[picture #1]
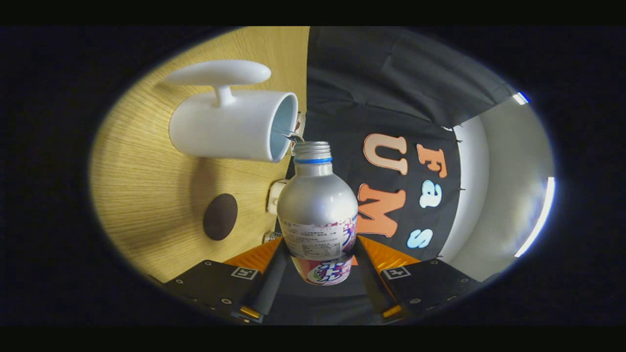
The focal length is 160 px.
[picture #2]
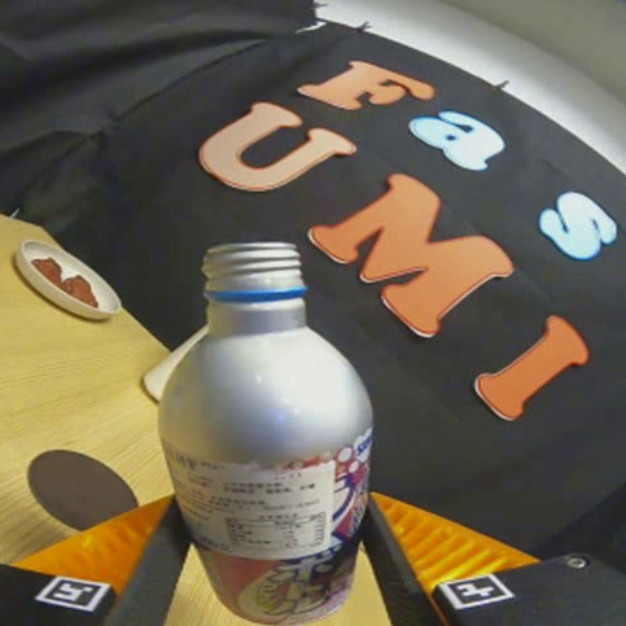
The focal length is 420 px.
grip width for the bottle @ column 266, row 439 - 6 cm
